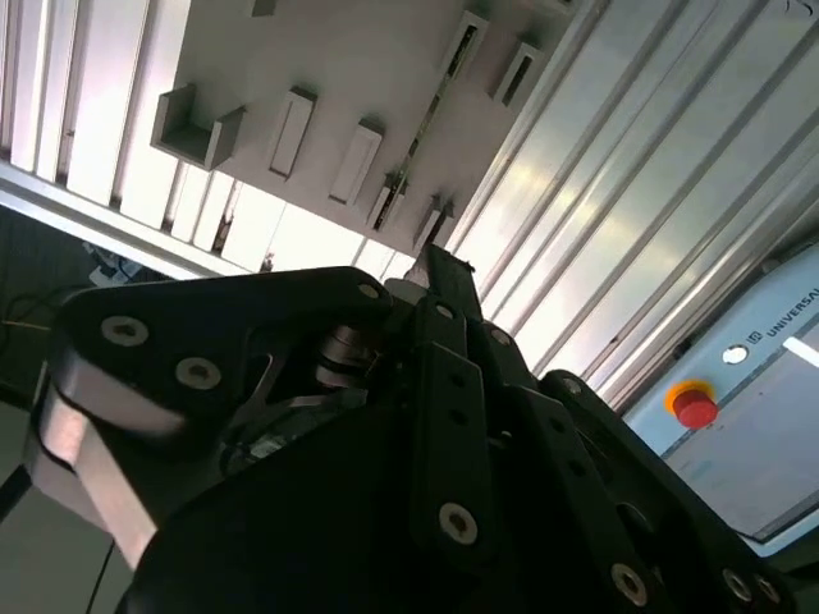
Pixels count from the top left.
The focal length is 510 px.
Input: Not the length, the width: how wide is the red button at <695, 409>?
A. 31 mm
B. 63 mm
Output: A.
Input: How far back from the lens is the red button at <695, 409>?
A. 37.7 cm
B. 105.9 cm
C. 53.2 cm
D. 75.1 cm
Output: A.
